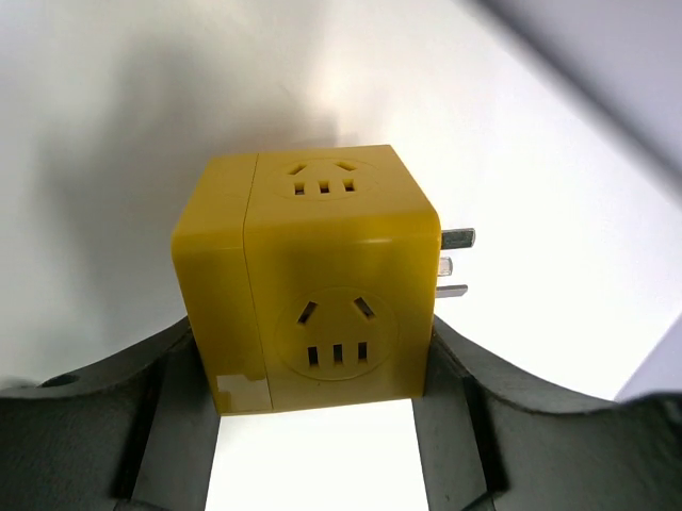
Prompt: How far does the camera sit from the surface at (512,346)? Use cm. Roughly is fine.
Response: 32 cm

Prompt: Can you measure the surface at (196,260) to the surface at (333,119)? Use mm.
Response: 93 mm

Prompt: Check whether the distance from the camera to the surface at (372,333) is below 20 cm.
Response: yes

